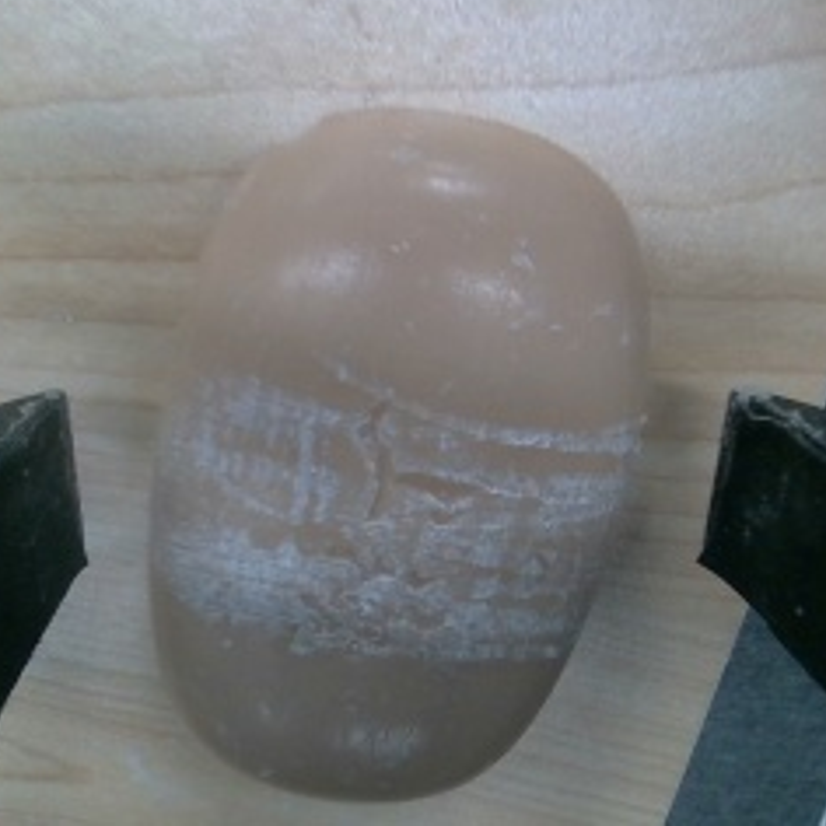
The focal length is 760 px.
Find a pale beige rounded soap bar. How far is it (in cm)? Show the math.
Location: (397, 446)
Edges: (171, 408), (622, 504)
Span in pixels = sqrt((622 - 171)^2 + (504 - 408)^2) = 461 px
Real span: about 4.9 cm
Distance from the camera = focal length * real span / span in pixels = 760 * 4.9 / 461 = 8.1 cm
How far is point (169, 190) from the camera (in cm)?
10.2
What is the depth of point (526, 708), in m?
0.085
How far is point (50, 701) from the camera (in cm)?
12.4
